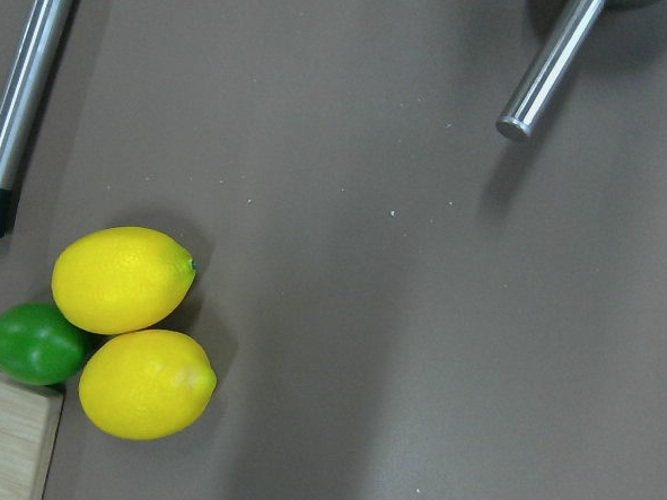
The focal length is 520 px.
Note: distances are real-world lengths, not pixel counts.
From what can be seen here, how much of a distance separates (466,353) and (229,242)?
17.3cm

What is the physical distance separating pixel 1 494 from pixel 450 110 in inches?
16.13

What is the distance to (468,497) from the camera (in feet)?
1.054

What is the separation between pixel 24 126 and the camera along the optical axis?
375 millimetres

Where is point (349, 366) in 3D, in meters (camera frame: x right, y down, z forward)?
(0.010, 0.076, 0.339)

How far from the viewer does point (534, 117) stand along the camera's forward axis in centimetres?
26.9

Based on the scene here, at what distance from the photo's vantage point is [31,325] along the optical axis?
33.6cm

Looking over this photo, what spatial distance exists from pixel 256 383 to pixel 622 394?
22.7 centimetres

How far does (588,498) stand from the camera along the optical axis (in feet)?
1.012

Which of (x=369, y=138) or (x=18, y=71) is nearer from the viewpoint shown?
(x=369, y=138)

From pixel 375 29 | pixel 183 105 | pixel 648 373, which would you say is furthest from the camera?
pixel 183 105

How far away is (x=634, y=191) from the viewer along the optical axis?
1.019 ft

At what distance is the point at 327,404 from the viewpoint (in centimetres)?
34.0

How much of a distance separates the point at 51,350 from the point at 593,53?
15.22 inches

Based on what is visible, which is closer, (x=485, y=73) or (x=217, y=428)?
(x=485, y=73)

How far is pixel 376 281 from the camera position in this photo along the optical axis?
13.30 inches

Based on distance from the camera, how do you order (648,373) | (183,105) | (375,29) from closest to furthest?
1. (648,373)
2. (375,29)
3. (183,105)

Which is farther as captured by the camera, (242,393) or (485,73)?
(242,393)

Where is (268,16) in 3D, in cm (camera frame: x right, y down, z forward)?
(-4.5, -16.1, 36.0)

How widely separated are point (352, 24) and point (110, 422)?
29.3cm

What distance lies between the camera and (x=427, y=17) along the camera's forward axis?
13.34 inches

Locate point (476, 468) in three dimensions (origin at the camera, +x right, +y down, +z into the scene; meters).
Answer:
(0.089, 0.135, 0.321)

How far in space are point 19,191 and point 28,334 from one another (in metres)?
0.120
